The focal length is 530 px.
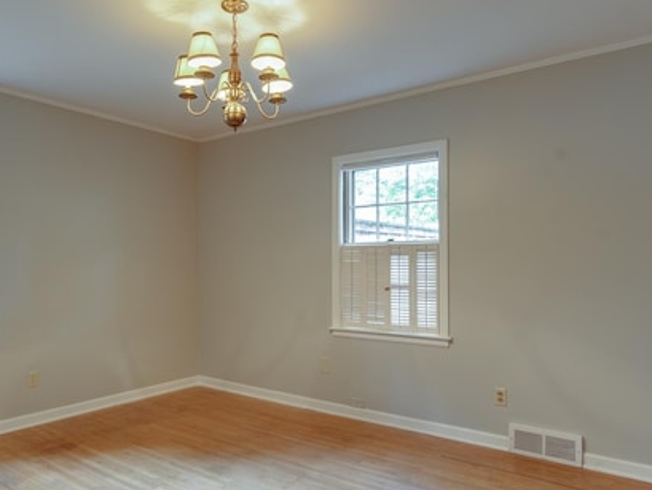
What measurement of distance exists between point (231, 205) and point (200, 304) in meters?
1.13

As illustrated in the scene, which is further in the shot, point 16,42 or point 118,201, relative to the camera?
point 118,201

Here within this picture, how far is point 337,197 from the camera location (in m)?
4.59

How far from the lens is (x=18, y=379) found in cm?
389

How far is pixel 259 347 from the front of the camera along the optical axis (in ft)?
16.6

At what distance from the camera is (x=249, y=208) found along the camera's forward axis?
16.9ft

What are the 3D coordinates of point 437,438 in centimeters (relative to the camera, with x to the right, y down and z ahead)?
(81, 143, 398)

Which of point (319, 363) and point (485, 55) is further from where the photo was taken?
point (319, 363)

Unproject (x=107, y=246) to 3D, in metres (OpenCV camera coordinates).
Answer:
(-1.98, 0.02, 4.59)

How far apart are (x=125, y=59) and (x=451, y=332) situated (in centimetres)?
298

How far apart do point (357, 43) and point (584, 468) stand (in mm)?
2991

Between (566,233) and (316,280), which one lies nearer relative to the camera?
(566,233)

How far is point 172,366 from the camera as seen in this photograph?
5.19 m

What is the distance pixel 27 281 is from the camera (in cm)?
397

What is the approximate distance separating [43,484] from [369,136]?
3.41 meters

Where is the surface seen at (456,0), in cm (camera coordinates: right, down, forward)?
(65, -124, 278)

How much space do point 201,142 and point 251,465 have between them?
11.3 ft

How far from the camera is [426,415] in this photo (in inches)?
161

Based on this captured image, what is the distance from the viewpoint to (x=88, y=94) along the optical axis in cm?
405

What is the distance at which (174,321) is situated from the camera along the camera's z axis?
206 inches

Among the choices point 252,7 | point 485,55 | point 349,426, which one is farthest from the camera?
point 349,426

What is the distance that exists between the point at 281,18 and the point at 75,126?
2.43 metres

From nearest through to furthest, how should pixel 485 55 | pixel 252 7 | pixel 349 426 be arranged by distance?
pixel 252 7
pixel 485 55
pixel 349 426
